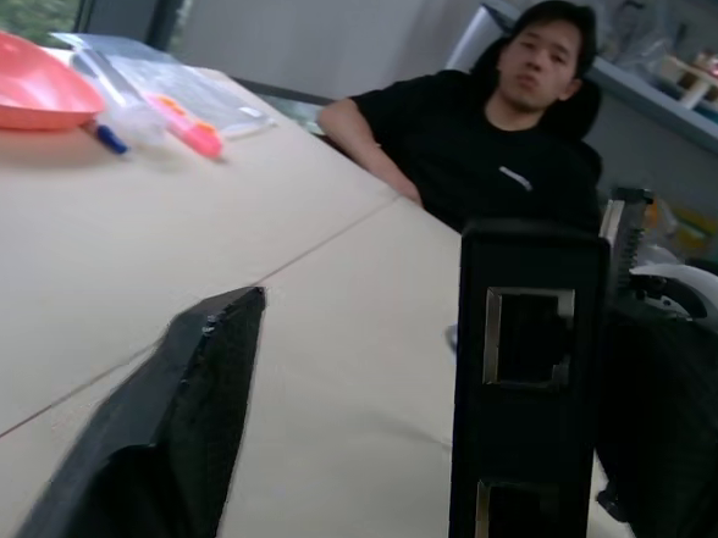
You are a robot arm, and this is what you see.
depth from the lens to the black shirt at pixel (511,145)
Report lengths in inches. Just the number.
37.2
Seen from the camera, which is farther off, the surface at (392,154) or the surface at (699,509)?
surface at (392,154)
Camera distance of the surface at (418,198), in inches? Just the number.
36.8
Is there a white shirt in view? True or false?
False
